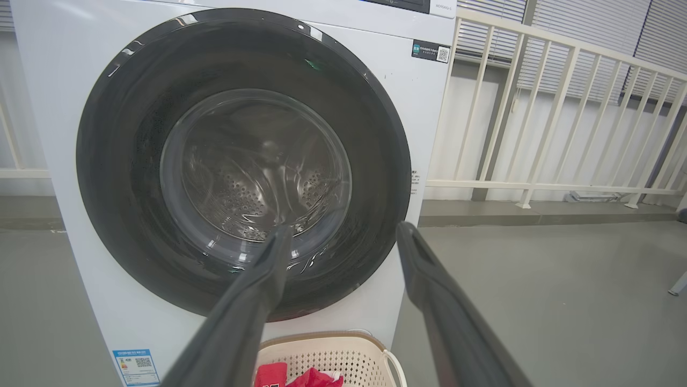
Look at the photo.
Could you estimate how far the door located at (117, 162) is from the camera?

35.3 centimetres

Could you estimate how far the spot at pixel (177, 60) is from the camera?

32.7 centimetres

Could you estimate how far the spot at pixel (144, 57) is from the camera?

31.7 centimetres

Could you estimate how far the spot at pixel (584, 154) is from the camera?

165.7 centimetres

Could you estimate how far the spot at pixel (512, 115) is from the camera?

155.4 centimetres

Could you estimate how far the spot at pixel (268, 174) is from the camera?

47.1 centimetres

